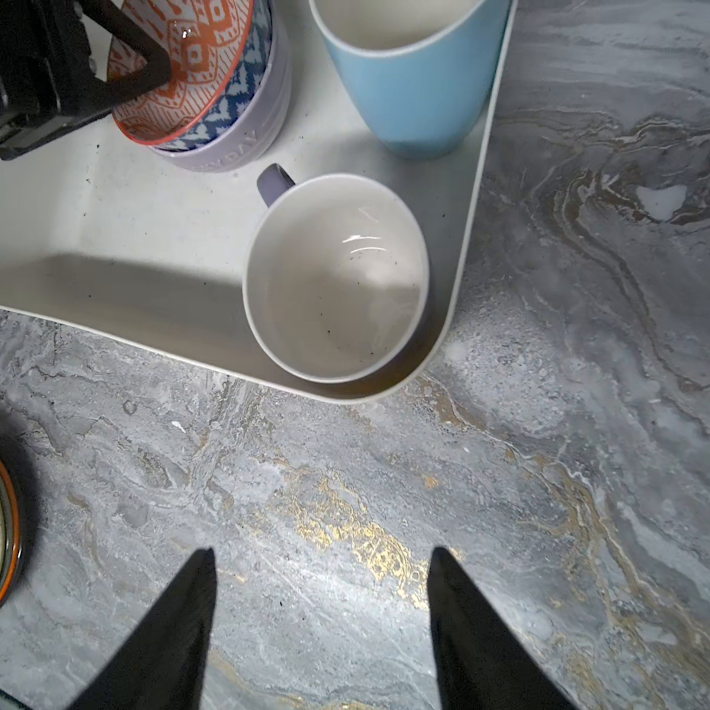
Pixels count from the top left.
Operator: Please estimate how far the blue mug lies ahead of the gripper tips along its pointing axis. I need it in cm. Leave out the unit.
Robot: 12.2
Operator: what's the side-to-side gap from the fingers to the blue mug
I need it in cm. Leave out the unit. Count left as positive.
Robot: -3.8
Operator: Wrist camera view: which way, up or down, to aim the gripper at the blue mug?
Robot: up
